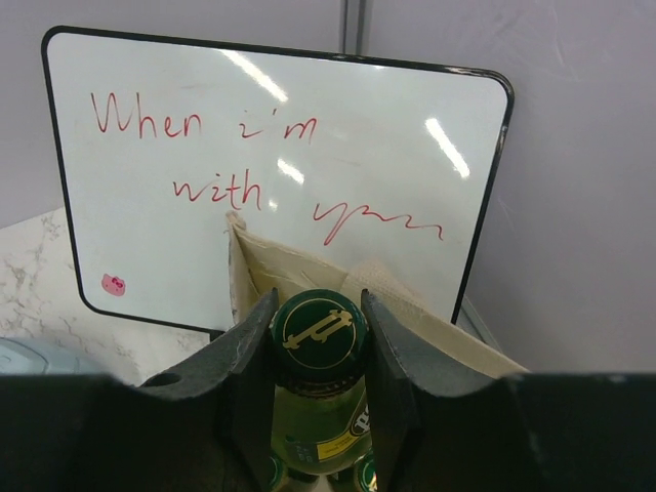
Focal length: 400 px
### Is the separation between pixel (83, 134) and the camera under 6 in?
No.

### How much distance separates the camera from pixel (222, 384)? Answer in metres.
0.068 m.

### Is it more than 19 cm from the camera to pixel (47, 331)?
Yes.

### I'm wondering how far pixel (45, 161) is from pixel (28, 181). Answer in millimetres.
40 mm.

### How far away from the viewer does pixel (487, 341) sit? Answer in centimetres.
49.6 cm.

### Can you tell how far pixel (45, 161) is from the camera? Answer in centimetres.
48.8 cm.

